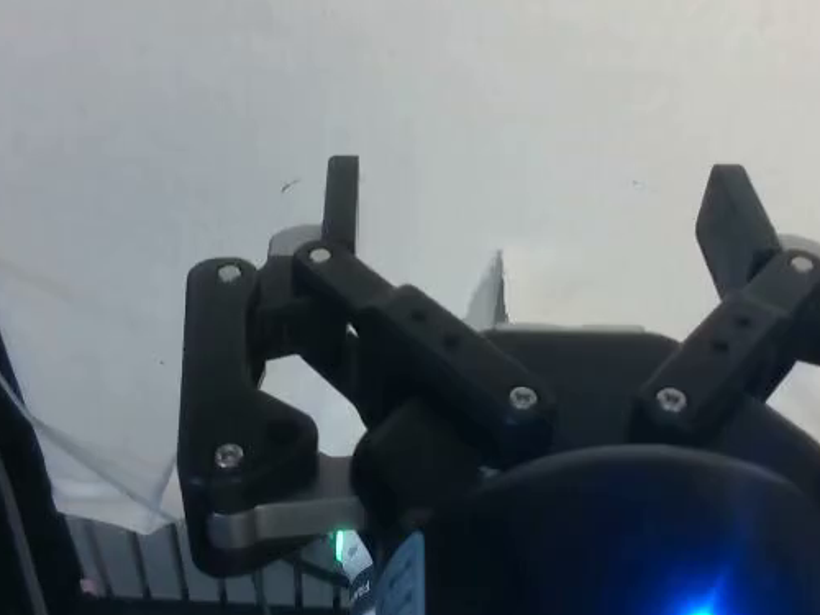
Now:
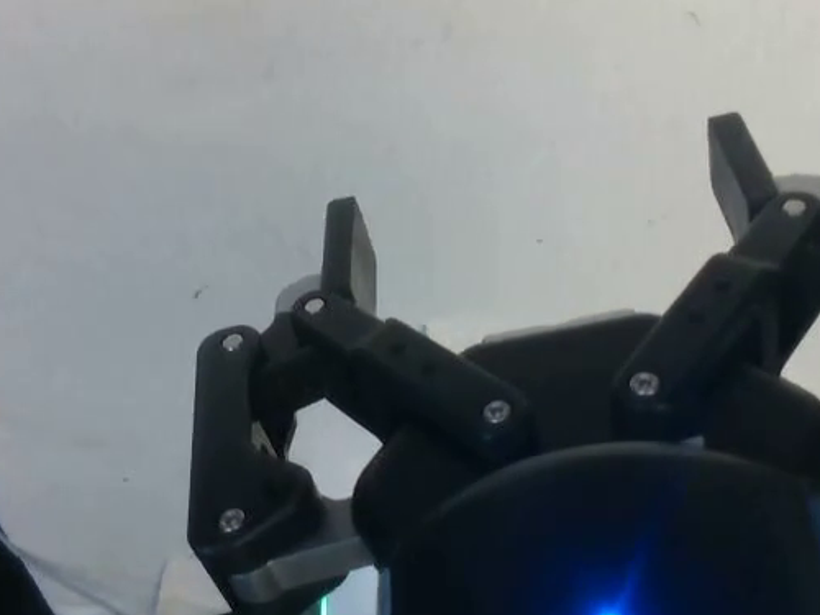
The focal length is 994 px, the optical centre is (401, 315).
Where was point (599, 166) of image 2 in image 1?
[715, 116]
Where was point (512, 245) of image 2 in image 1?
[609, 181]
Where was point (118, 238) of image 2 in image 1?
[222, 120]
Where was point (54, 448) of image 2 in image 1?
[99, 323]
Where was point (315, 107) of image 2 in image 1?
[457, 15]
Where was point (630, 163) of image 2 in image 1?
[745, 117]
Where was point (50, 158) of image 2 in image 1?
[174, 26]
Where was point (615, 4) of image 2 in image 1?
out of view
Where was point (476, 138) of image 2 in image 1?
[606, 70]
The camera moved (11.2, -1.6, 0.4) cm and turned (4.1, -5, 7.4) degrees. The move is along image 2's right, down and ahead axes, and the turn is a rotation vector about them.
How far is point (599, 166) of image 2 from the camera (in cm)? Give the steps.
In image 1: (715, 116)
Lens distortion: small
With the camera's turn undone = (715, 116) rotated by (-4.1, 5, -7.4) degrees = (784, 139)
Disparity in x = 784 - 599 = 185 px
Pixels from centre = 784 - 401 = 383 px
Depth = (focal length * move right - pixels from centre * move ahead) / disparity = (994 * 11.2 - 383 * 0.4) / 185 = (11132.8 - 153.2) / 185 = 10979.6 / 185 = 59.3 cm
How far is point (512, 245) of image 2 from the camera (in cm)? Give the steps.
In image 1: (609, 181)
Lens distortion: small
With the camera's turn undone = (609, 181) rotated by (-4.1, 5, -7.4) degrees = (684, 219)
Disparity in x = 684 - 512 = 172 px
Pixels from centre = 684 - 401 = 283 px
Depth = (focal length * move right - pixels from centre * move ahead) / disparity = (994 * 11.2 - 283 * 0.4) / 172 = (11132.8 - 113.2) / 172 = 11019.6 / 172 = 64.1 cm
